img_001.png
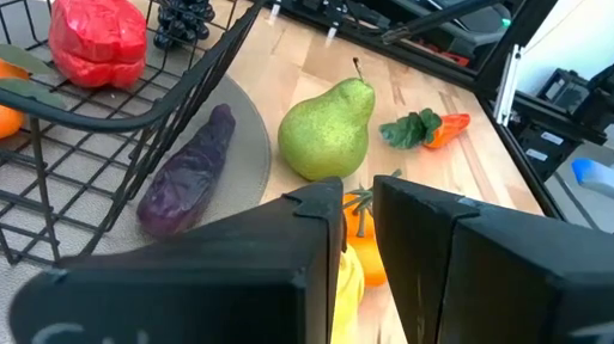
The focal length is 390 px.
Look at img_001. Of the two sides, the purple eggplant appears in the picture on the left.
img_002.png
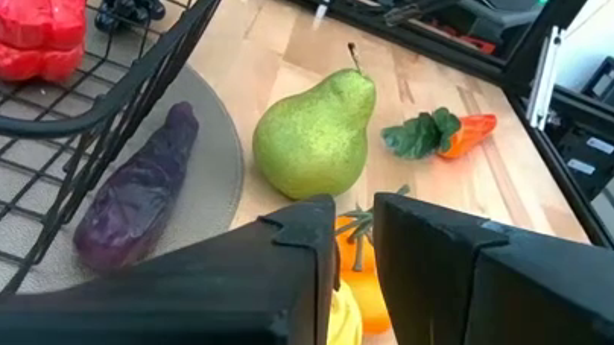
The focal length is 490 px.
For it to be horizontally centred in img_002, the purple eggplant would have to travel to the right.
